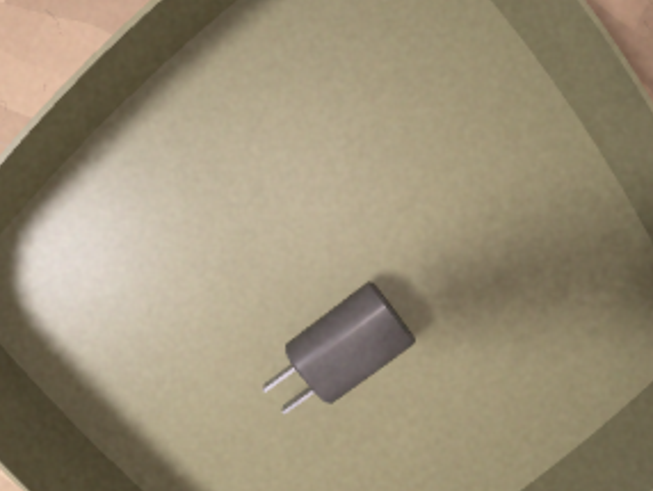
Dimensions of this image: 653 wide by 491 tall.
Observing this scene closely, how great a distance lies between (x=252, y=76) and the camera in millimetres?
213

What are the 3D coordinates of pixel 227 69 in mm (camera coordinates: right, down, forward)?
(-38, -71, 212)

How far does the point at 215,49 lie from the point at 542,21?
12.7 cm

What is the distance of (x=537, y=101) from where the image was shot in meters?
0.22

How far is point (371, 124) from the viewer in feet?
0.72

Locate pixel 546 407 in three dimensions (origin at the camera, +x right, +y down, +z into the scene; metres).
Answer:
(0.106, 0.075, 0.243)

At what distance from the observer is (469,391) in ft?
0.79

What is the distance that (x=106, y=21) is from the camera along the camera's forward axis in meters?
0.21

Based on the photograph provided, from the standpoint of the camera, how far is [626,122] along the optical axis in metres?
0.19

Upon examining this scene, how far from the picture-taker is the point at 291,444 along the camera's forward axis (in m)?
0.24

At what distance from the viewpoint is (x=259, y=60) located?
0.21 m
